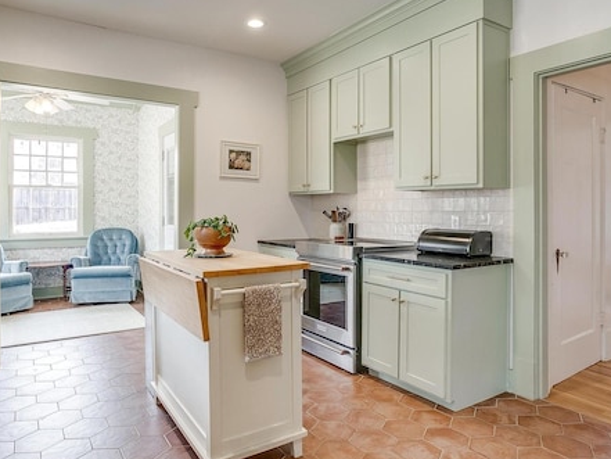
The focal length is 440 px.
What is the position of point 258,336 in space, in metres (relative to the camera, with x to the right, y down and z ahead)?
(-0.23, 0.51, 2.14)

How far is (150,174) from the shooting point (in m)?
6.51

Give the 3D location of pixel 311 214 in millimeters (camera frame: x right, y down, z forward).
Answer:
(62, -182, 5085)

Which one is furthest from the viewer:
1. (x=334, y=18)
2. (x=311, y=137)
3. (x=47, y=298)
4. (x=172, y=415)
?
(x=47, y=298)

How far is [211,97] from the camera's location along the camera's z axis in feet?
14.4

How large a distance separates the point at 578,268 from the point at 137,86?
398 cm

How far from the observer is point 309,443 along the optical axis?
8.14ft

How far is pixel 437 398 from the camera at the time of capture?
2951 millimetres

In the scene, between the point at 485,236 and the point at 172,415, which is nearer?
the point at 172,415

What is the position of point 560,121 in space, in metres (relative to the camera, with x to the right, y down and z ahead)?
(1.80, -0.77, 3.14)

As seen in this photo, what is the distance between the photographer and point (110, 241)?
6.45 m

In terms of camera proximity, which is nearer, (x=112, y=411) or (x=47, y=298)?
(x=112, y=411)

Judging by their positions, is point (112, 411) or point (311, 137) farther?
point (311, 137)

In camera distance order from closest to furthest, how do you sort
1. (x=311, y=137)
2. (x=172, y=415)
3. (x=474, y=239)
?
(x=172, y=415) < (x=474, y=239) < (x=311, y=137)

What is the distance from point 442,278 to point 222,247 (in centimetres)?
138

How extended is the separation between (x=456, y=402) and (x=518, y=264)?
1.01 meters

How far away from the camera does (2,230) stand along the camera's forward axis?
20.0 ft

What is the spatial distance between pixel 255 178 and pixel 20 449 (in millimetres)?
3047

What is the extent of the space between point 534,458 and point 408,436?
24.8 inches

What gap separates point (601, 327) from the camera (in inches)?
146

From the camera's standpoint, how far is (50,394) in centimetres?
304

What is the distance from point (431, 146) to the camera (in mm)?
3261

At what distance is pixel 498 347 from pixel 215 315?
2.06 m
